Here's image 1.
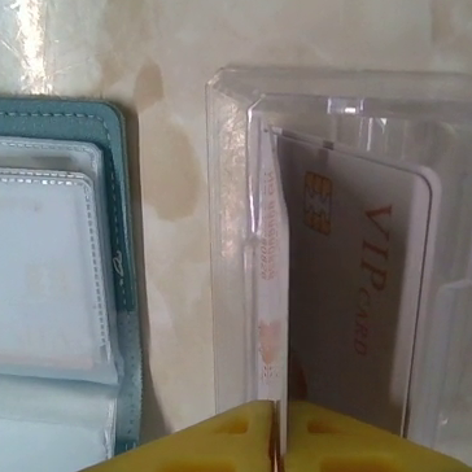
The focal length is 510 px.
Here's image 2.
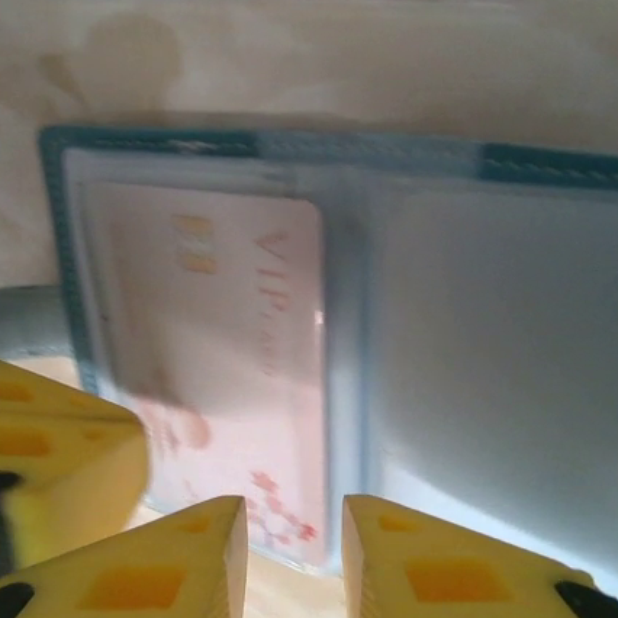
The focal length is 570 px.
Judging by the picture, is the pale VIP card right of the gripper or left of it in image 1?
right
